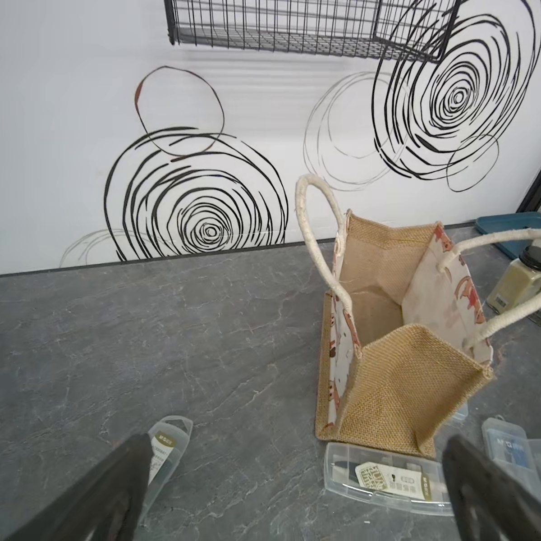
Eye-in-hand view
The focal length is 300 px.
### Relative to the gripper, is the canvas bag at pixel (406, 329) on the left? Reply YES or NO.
NO.

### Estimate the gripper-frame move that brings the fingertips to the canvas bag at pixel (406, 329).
9.6 cm to the right / 7.4 cm down / 15.4 cm forward.

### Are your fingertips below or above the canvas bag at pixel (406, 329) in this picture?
Below.

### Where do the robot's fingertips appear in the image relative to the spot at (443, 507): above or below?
Above.

